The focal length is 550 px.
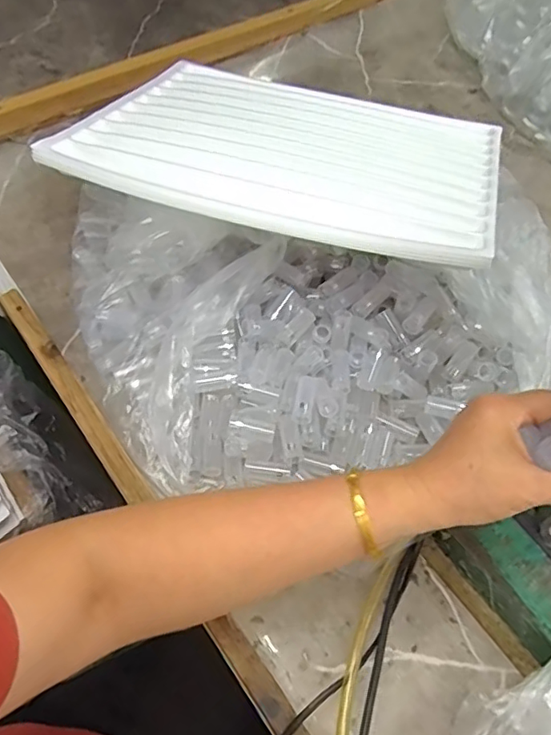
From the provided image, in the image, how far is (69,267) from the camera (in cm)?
61.7

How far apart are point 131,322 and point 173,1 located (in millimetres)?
644

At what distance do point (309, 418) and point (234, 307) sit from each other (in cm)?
12.9

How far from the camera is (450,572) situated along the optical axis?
0.44 m

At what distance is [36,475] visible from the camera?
68.4 cm

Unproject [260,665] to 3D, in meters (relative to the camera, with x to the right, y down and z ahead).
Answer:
(-0.010, 0.208, 0.385)

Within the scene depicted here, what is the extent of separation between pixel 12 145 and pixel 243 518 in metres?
0.62

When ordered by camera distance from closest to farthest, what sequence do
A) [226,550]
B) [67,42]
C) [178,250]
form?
[226,550] → [178,250] → [67,42]

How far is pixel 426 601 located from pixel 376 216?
0.32 m

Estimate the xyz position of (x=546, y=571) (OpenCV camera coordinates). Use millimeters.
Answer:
(201, 151, 408)

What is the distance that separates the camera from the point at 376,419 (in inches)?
19.84

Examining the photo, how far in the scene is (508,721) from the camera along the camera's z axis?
35.6cm

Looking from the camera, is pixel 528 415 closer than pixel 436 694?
Yes

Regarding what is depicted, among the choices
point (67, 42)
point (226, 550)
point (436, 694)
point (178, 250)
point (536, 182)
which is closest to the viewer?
point (226, 550)

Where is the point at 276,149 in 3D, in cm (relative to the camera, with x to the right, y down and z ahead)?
(0.1, -21.2, 53.5)

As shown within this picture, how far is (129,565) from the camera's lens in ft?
0.98

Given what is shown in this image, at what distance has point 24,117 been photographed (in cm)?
70.2

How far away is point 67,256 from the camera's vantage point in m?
0.62

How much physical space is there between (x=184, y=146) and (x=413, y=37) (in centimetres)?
58.5

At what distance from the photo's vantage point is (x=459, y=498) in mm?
323

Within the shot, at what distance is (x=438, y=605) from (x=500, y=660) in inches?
2.20

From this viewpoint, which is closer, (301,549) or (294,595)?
(301,549)

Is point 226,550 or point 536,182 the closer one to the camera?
point 226,550
